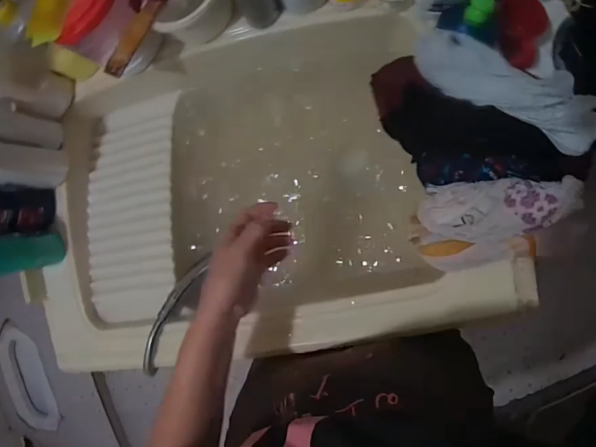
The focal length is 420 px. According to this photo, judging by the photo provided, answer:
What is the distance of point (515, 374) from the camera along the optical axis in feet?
3.961

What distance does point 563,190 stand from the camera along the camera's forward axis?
42.0 cm

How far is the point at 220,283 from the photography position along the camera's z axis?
408mm

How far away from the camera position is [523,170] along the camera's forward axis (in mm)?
459

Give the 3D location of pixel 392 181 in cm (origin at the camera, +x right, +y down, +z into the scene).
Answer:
(14.5, -6.5, 62.6)

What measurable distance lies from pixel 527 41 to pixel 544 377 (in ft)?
3.886

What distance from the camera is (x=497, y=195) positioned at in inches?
17.14

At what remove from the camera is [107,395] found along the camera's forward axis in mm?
1397

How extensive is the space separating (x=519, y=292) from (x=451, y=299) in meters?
0.095

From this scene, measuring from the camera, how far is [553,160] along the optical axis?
454 mm

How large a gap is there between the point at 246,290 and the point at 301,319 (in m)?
0.154

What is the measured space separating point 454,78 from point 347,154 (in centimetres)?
24.5

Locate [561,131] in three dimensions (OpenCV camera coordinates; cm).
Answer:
(30.0, -11.5, 40.6)

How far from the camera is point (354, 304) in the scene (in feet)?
1.809

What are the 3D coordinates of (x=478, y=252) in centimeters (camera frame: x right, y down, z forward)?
(22.7, 3.6, 48.8)

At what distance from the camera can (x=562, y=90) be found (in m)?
0.405
